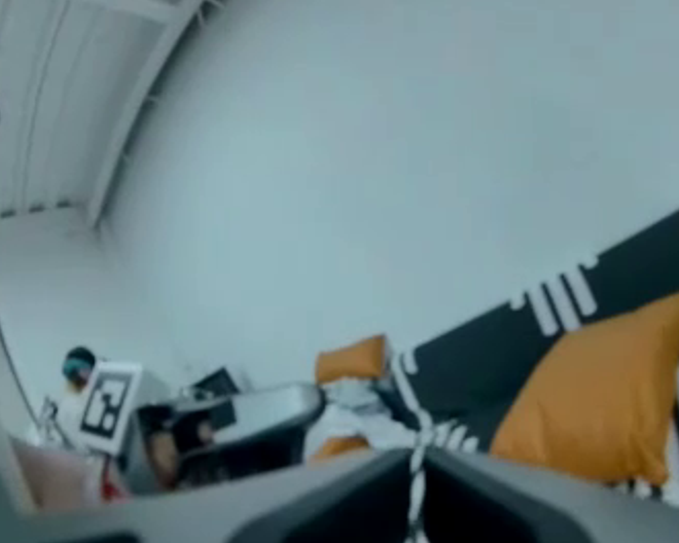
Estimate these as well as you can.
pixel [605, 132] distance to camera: 67.1cm.
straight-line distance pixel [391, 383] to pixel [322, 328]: 42.2cm.
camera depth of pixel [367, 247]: 119.6cm.
